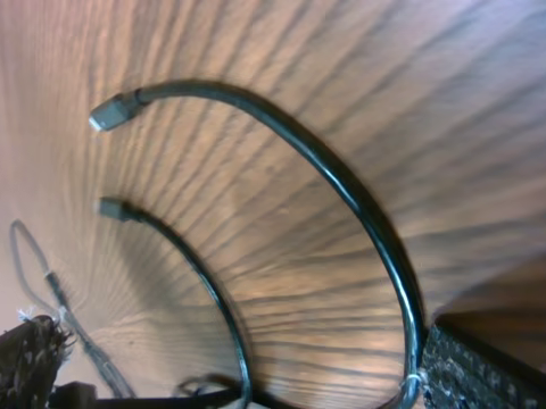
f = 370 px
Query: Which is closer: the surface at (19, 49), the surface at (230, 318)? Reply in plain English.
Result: The surface at (230, 318) is closer.
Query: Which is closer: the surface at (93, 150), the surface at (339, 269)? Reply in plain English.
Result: The surface at (339, 269) is closer.
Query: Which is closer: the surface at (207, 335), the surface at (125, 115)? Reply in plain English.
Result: The surface at (125, 115) is closer.
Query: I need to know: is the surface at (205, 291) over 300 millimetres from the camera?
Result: No
